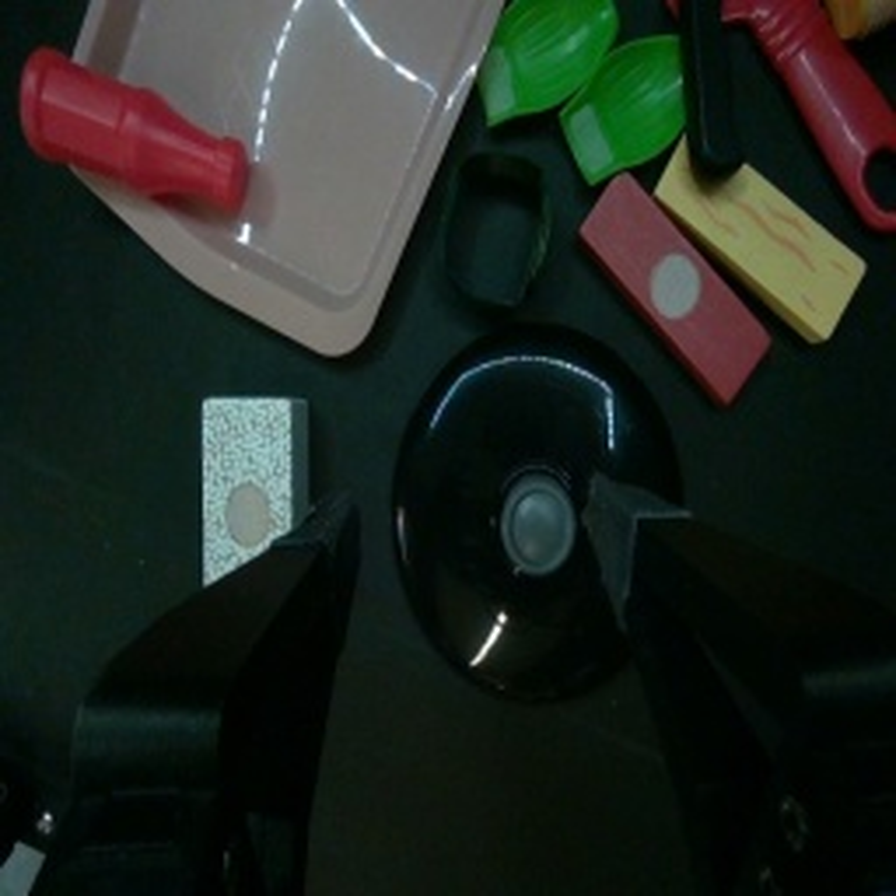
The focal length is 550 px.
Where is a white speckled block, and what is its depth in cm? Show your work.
Location: (253, 449)
Endpoints: (204, 491), (306, 491)
Size in the image = 306 − 204 = 102 px
True size ≈ 3.9 cm
Distance from the camera = focal length × true size / size in the image = 550 × 3.9 / 102 = 21.0 cm
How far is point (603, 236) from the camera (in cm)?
20.4
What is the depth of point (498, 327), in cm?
21.5
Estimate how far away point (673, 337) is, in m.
0.203
